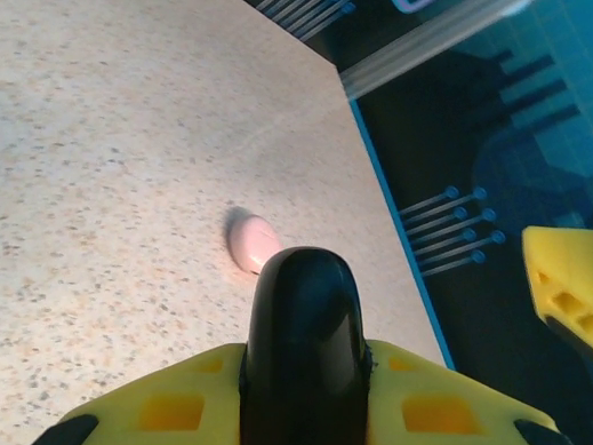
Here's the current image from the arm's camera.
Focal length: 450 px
From the camera, how far is the black case near (303, 355)? (in millimetres) -> 69
Please determine whether the surface at (369, 359) is closer to the camera than the surface at (579, 78). Yes or no? -> Yes.
Range to the surface at (296, 339)? (in millimetres) -> 70
the depth at the surface at (504, 262)? (in millimetres) -> 681
Depth to the surface at (546, 439), please. (in millimetres) -> 63
What's the z-distance of the surface at (475, 438) from the camera? (in millimetres) -> 64
